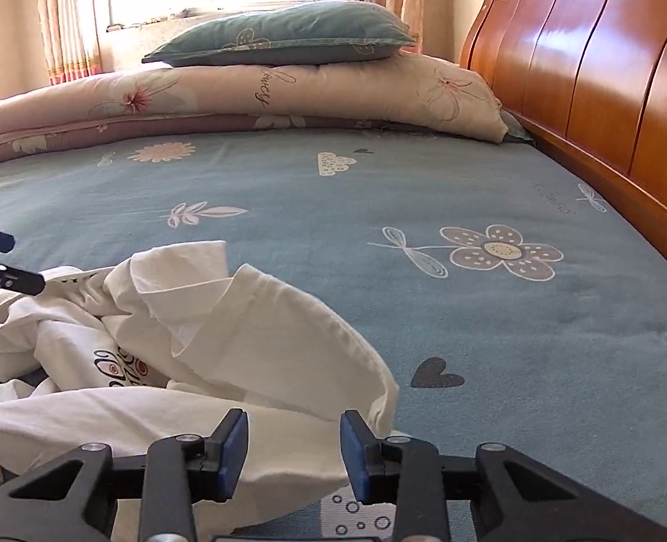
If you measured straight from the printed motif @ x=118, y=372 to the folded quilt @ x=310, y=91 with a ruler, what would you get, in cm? 85.2 cm
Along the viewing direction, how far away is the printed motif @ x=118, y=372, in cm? 26.3 cm
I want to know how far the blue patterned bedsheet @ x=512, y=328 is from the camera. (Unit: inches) 14.8 in
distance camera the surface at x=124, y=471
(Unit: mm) 74 mm
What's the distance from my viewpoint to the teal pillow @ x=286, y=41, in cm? 98.0 cm
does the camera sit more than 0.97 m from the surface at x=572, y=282 no
